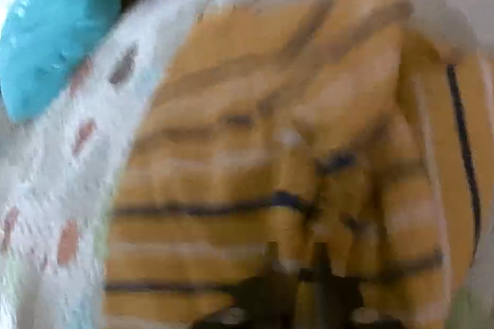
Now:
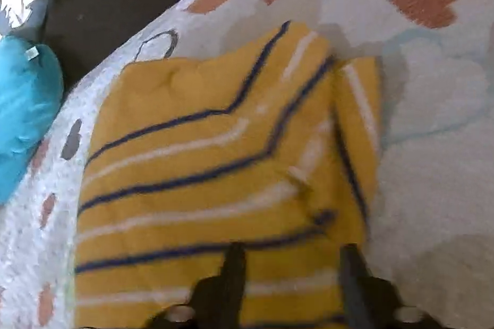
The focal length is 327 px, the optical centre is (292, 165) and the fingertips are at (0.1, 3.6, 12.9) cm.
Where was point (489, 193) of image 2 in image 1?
out of view
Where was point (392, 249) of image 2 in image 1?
out of view
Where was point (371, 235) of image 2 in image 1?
[479, 257]
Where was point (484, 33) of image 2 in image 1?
out of view
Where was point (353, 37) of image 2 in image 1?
[481, 32]
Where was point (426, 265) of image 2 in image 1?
out of view
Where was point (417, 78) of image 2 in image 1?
out of view
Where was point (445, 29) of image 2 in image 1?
out of view
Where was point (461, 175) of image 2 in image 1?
out of view
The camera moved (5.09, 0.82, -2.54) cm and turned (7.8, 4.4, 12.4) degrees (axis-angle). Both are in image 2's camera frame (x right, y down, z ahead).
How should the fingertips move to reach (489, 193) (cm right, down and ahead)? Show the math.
In image 1: out of view, so can't triangulate
Estimated depth ≈ 14.3 cm
Right of the camera ≈ 10.0 cm
Down from the camera ≈ 1.4 cm
From the fingertips = (right, down, depth) − fingertips = (10.0, 1.4, 14.3) − (0.1, 3.6, 12.9) = (9.9, -2.2, 1.4) cm
Between the fingers? no
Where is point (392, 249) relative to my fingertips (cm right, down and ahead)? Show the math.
In image 1: out of view, so can't triangulate
Estimated depth ≈ 15.7 cm
Right of the camera ≈ 5.1 cm
Down from the camera ≈ 4.3 cm
From the fingertips = (right, down, depth) − fingertips = (5.1, 4.3, 15.7) − (0.1, 3.6, 12.9) = (5.0, 0.7, 2.8) cm
Between the fingers? no
